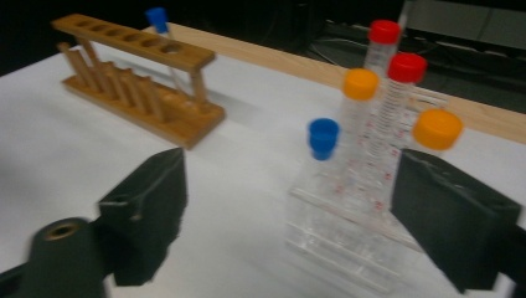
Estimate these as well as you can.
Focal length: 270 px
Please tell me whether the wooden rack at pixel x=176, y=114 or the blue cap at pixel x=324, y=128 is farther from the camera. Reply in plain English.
Of the wooden rack at pixel x=176, y=114 and the blue cap at pixel x=324, y=128, the one sitting further away is the wooden rack.
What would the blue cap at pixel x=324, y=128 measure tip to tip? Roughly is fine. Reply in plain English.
At its longest, the blue cap at pixel x=324, y=128 measures roughly 2cm.
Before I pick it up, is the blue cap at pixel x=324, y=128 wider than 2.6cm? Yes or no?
no
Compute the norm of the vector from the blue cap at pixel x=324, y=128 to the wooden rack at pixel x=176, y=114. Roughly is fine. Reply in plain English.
The blue cap at pixel x=324, y=128 and the wooden rack at pixel x=176, y=114 sit about 22cm from each other.
